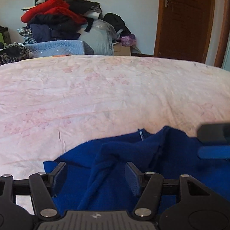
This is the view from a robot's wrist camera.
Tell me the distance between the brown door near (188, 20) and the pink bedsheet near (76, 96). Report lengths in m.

2.39

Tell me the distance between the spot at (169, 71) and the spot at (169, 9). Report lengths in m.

1.97

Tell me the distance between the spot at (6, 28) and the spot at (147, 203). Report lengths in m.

2.87

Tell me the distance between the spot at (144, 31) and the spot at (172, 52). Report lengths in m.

0.53

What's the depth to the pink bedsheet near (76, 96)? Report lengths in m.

0.37

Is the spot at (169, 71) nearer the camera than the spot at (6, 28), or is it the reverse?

spot at (169, 71)

